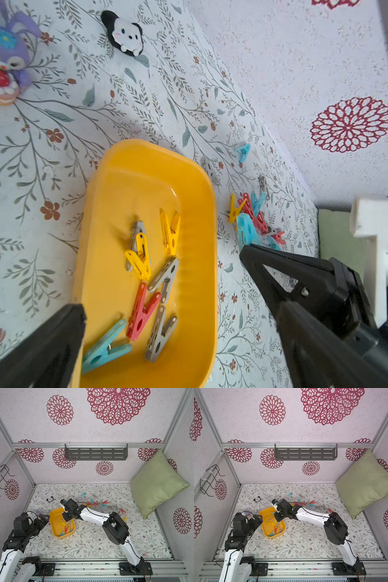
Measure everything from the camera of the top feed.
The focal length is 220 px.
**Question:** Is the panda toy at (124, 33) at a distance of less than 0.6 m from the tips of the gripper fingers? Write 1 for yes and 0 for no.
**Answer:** 1

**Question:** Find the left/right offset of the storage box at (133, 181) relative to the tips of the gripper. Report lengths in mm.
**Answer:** 66 mm to the left.

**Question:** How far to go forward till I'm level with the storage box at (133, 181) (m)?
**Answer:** The storage box at (133, 181): 0.192 m.

